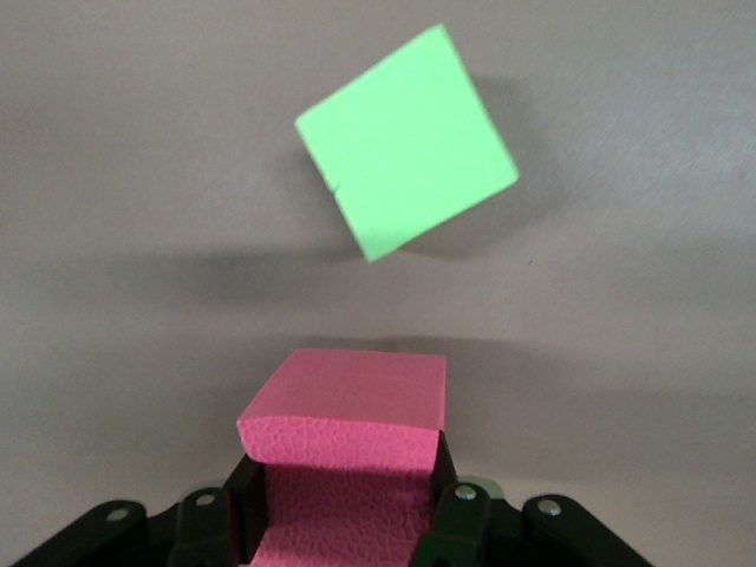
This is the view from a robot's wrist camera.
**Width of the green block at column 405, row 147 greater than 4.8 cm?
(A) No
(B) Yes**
(B) Yes

